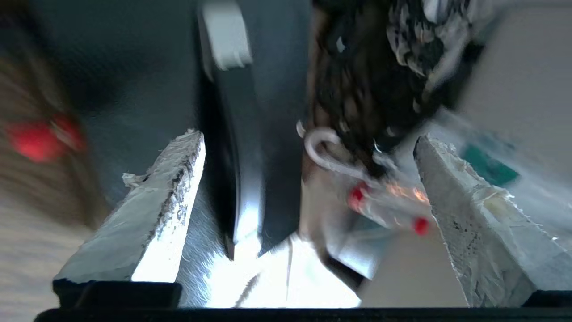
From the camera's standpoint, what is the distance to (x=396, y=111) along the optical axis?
25.19 inches

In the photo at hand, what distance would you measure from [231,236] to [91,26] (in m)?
0.161

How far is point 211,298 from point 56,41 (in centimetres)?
21.5

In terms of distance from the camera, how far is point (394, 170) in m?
0.485

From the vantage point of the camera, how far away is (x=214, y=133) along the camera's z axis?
19.0 centimetres

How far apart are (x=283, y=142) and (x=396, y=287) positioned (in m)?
0.487

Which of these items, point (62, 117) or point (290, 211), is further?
point (290, 211)

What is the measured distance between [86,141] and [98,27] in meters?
0.054

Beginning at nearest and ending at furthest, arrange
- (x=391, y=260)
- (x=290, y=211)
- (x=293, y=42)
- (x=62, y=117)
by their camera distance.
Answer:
(x=62, y=117)
(x=293, y=42)
(x=290, y=211)
(x=391, y=260)

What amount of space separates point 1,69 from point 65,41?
5.47 inches

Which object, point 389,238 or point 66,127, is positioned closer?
point 66,127

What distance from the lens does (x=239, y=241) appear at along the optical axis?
0.759ft

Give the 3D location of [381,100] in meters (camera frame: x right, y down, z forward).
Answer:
(0.209, -0.137, 0.638)

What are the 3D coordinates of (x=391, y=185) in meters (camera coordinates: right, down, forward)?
(0.182, 0.041, 0.502)

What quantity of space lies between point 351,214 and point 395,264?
162 mm

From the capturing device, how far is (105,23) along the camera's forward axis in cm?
12.6

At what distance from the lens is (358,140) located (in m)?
0.608

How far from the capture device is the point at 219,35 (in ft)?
0.545

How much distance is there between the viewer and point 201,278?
0.754 ft

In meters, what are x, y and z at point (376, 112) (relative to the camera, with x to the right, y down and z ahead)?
(0.201, -0.112, 0.649)

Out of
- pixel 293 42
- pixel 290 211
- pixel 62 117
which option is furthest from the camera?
pixel 290 211

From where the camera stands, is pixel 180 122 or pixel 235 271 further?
pixel 235 271

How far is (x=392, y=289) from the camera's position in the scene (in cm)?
58.7
